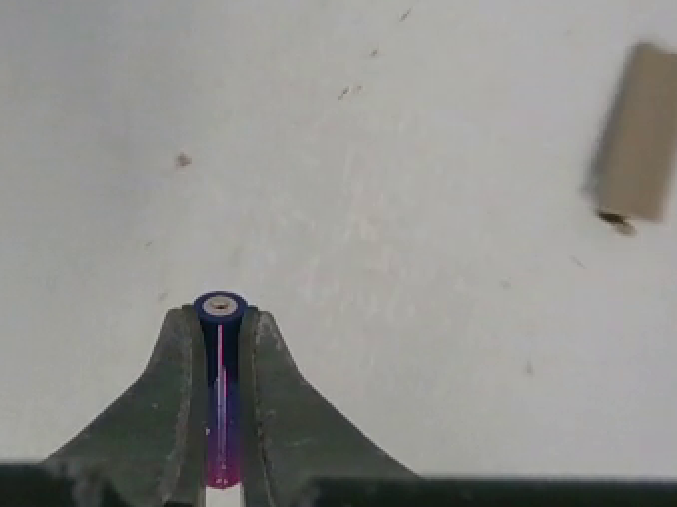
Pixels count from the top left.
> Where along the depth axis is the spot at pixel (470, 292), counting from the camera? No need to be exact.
29 centimeters.
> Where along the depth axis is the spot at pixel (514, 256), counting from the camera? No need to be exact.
29 centimeters.
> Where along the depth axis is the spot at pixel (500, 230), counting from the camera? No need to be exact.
28 centimeters.
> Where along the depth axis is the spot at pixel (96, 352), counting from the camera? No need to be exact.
26 centimeters.
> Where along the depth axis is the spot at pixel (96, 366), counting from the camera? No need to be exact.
27 centimeters.
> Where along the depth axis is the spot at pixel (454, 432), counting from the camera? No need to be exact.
30 centimeters.
